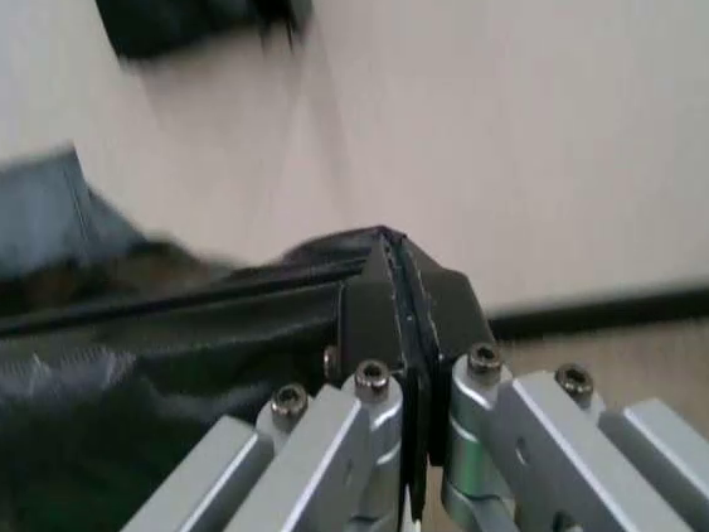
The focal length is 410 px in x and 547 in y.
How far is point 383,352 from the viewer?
0.095 meters

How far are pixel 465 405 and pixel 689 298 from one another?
2.158ft

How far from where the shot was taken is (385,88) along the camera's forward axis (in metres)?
0.491

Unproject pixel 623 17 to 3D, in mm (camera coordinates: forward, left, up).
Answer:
(443, -294, 203)

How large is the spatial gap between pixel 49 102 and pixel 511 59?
584mm

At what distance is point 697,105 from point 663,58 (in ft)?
0.211

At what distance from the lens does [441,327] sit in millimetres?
102

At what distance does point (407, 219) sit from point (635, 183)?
0.288m

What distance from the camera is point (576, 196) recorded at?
528 mm

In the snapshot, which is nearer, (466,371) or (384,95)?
(466,371)

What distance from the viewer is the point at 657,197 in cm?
52.2

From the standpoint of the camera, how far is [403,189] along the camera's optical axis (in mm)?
540

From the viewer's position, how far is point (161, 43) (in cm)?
45.7

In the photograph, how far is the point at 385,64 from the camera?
0.479 meters

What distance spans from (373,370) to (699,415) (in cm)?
59.8

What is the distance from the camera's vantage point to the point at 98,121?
528mm

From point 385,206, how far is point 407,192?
0.105ft

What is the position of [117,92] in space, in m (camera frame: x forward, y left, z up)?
(0.511, 0.303, 0.166)

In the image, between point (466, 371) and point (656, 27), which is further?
point (656, 27)

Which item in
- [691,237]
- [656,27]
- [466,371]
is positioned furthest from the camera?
[691,237]

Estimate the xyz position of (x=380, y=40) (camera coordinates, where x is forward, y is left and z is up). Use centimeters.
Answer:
(47.0, -3.0, 19.5)

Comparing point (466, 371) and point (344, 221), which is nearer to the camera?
point (466, 371)

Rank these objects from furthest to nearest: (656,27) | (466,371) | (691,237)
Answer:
(691,237), (656,27), (466,371)
